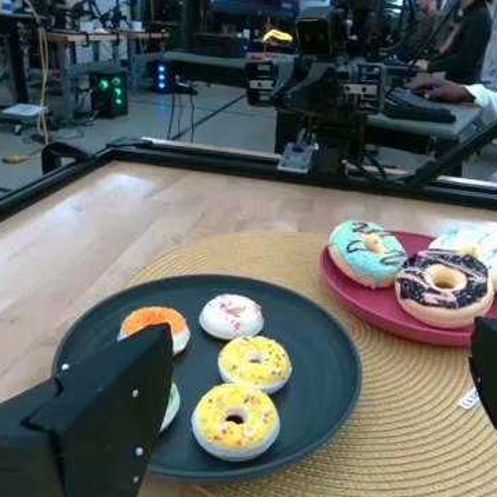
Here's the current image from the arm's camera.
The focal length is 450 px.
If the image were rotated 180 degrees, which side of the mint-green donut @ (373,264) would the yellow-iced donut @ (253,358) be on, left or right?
right
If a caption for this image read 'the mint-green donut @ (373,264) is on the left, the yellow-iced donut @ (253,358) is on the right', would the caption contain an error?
yes
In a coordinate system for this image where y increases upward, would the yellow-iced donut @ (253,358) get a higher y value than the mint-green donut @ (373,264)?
no
